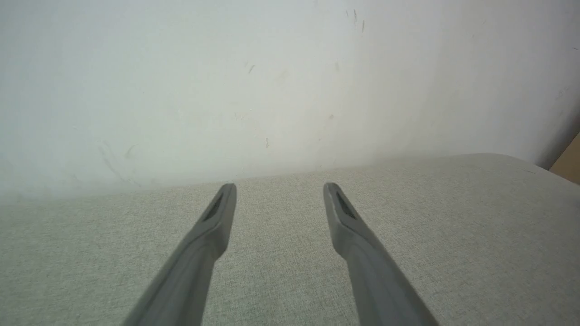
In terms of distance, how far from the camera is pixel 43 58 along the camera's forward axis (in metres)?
0.272

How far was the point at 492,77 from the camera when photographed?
502mm

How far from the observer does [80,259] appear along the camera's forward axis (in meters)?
0.194

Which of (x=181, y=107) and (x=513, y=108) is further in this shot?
(x=513, y=108)

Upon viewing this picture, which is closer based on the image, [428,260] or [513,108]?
[428,260]

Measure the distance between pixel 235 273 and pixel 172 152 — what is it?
27.4 cm

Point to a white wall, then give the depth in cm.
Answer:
(226, 91), 36.0 cm

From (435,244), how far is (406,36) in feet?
1.179

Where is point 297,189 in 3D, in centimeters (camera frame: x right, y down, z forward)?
(1.3, 4.5, 30.4)

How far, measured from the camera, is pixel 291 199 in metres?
0.281

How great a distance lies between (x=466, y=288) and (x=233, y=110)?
0.366 m

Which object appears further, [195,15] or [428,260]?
[195,15]

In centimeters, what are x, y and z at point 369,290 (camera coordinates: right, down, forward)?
(2.4, 4.0, 6.4)

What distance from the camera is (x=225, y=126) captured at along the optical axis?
389 mm

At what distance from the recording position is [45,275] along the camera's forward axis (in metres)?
0.178

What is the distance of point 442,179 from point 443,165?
0.061 meters

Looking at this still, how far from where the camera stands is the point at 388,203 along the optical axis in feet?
0.911

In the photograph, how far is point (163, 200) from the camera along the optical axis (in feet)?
0.911
